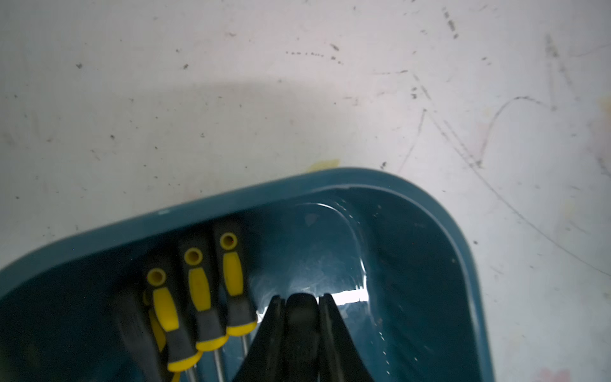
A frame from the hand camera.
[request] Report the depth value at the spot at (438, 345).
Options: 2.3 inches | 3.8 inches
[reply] 3.8 inches
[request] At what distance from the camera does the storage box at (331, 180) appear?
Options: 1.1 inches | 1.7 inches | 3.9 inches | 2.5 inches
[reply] 2.5 inches
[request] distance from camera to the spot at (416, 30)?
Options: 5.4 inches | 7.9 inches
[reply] 5.4 inches
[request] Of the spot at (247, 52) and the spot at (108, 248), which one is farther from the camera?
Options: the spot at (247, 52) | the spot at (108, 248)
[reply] the spot at (247, 52)
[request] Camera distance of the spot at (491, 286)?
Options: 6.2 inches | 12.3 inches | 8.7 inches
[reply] 6.2 inches
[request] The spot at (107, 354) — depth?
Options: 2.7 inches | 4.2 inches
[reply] 4.2 inches
